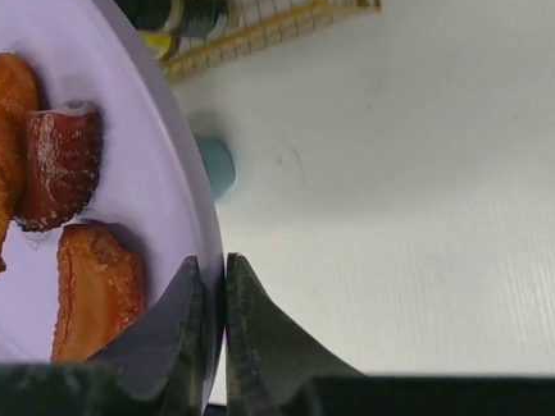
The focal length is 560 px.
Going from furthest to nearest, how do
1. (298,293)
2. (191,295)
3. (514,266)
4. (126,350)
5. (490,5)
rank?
(298,293) → (514,266) → (490,5) → (191,295) → (126,350)

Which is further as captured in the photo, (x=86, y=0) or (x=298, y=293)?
(x=298, y=293)

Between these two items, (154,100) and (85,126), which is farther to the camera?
(85,126)

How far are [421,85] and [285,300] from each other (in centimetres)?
21.6

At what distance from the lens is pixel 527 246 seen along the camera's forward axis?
1.281 ft

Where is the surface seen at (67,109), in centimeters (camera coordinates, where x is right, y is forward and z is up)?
(-5.7, 14.4, 2.7)

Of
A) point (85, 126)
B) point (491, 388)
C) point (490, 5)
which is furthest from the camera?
point (490, 5)

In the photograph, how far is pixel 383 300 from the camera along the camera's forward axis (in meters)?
0.45

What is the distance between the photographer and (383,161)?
1.385 ft

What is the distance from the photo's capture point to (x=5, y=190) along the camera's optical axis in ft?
0.48

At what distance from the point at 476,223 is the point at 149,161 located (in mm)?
311

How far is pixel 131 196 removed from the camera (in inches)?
5.94

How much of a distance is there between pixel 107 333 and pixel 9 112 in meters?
0.07

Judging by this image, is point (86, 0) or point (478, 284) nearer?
point (86, 0)

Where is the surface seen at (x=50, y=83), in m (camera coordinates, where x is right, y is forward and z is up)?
(-0.064, 0.150, 0.035)

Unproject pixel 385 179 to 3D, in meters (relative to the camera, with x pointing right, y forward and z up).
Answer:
(0.079, 0.425, 0.021)

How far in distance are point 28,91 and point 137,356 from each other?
103 millimetres

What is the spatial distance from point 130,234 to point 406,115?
0.29 metres

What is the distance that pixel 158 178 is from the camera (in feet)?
0.47

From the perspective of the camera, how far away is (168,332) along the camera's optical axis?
0.09 metres

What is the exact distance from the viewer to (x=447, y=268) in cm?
41.9

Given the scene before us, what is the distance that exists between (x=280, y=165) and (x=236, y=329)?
376 millimetres

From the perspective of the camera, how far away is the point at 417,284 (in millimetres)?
433
